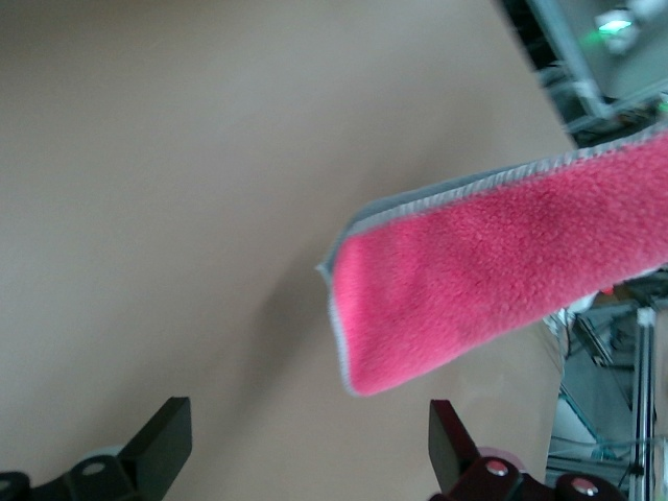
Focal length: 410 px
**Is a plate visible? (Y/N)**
N.

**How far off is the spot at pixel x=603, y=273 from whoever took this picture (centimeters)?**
28.3 centimetres.

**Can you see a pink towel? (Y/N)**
Y.

